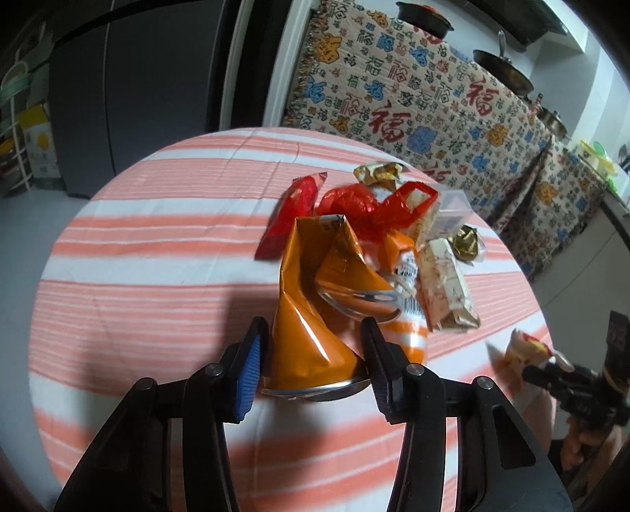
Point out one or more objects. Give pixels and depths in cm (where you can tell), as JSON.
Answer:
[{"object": "red plastic bag", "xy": [370, 208], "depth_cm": 17.3}, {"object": "crushed orange can", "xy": [311, 342], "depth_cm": 8.8}, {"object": "orange-white snack bag", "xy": [410, 334], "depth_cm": 13.8}, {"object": "striped round table", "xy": [157, 276], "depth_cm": 15.8}, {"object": "red packet", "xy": [291, 212]}]

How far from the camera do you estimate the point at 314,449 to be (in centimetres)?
11.4

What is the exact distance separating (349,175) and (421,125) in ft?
1.56

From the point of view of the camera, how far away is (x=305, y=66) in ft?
1.63

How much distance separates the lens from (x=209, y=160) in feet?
0.89

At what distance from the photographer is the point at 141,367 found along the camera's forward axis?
4.48 inches

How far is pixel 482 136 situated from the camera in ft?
1.94

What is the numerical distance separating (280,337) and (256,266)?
107 millimetres

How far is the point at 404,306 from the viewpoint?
146 millimetres

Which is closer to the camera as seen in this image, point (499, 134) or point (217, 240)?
point (217, 240)

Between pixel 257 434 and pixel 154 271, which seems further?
pixel 154 271

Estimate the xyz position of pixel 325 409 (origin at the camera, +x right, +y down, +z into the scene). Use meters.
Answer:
(0.007, 0.093, 0.133)

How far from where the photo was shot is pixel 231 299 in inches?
6.52

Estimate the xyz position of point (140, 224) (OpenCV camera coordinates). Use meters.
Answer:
(-0.160, -0.033, 0.182)

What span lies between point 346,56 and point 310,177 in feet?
1.67

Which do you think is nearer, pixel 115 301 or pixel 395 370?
pixel 395 370

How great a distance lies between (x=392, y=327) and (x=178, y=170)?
27.8cm

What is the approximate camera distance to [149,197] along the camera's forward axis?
0.676 feet
